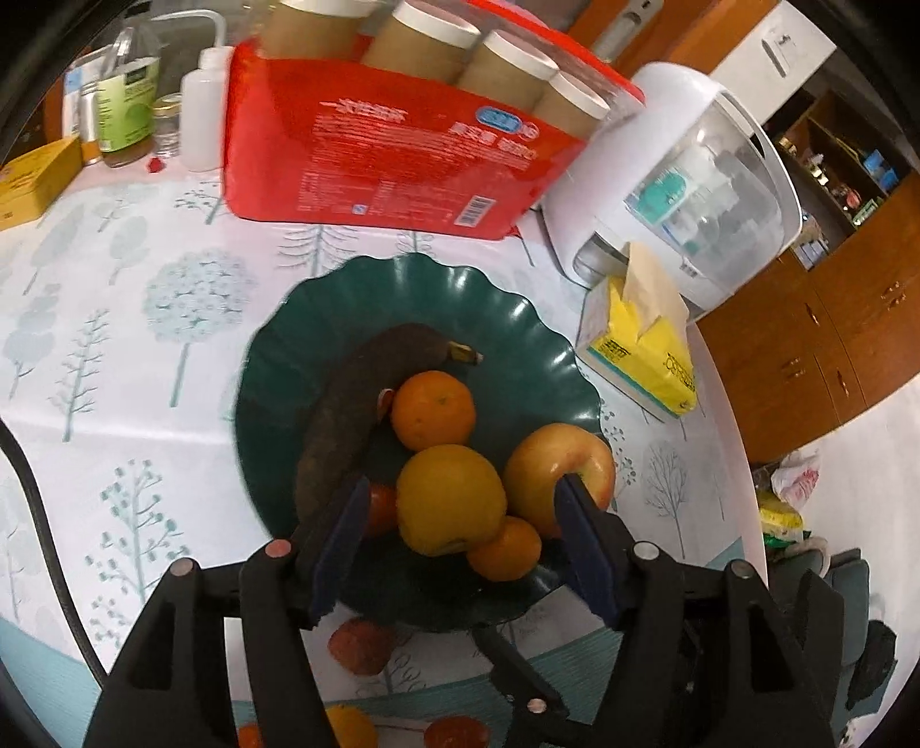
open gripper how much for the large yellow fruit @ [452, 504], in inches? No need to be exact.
Roughly 2 in
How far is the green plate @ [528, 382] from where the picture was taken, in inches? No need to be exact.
Roughly 10 in
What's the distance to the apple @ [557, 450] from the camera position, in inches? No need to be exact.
Roughly 7 in
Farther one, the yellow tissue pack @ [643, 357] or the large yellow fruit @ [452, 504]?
The yellow tissue pack
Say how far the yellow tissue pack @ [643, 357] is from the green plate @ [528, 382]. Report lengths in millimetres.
Roughly 118 mm
